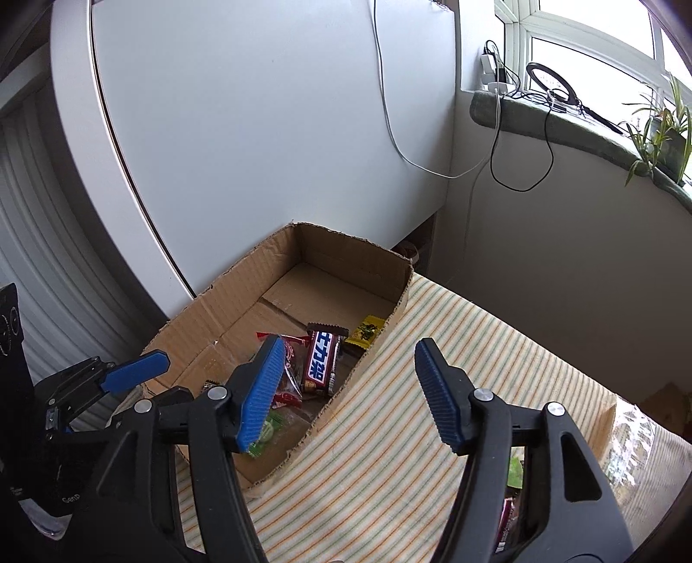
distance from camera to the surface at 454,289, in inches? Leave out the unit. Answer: 31.1
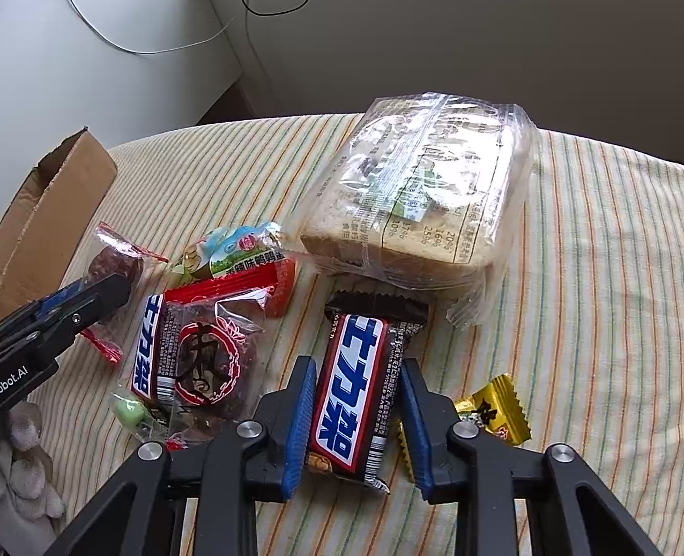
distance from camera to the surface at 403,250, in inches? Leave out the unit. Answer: 4.5
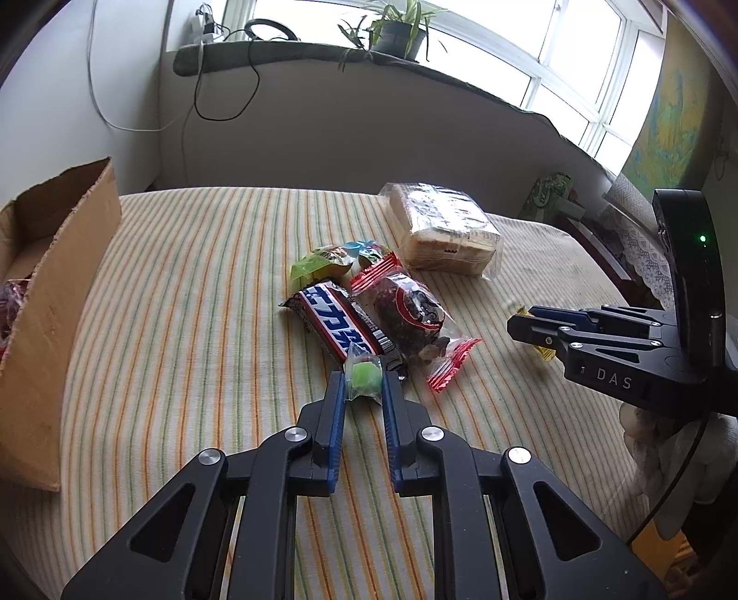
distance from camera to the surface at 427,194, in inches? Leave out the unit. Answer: 10.0
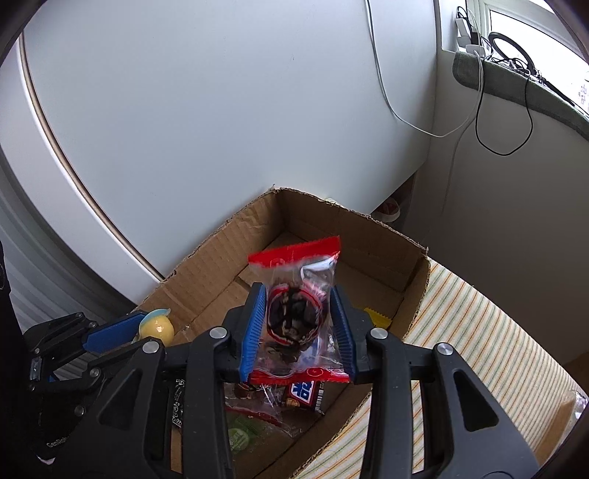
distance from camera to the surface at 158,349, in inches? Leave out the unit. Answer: 2.4
